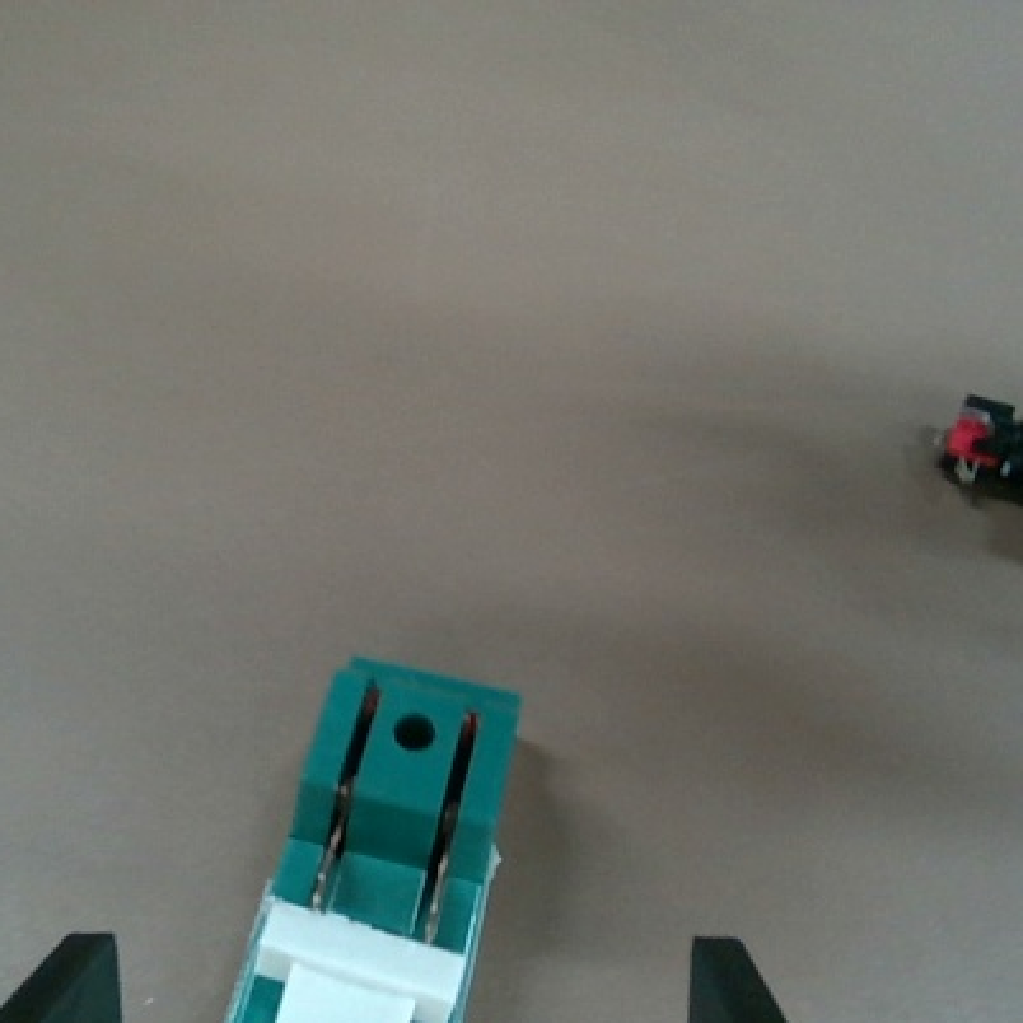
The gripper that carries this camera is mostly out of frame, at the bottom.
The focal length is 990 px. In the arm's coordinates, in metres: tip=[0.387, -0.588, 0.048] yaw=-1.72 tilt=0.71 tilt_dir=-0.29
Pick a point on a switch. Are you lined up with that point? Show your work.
Switch: pixel (370, 1019)
Going straight down, the gripper lands at: (400, 1013)
Offset right in the image ~ -0.006 m
Offset up in the image ~ -0.001 m
Image right, in the arm's axes = (cos(yaw), sin(yaw)) = (cos(-1.72), sin(-1.72)) = (-0.149, -0.989)
Image up, in the arm's axes = (-sin(yaw), cos(yaw)) = (0.989, -0.149)
Move = offset right * image right + offset up * image up = -0.006 * (-0.149, -0.989) + (-0.001) * (0.989, -0.149) = (0.000, 0.006) m
New position = tip + move = (0.387, -0.588) + (0.000, 0.006) = (0.387, -0.582) m
Length of the move = sqrt(0.000**2 + 0.006**2) = 0.006 m
Lined up (within 0.02 m)? 0.006 < 0.02, so yes
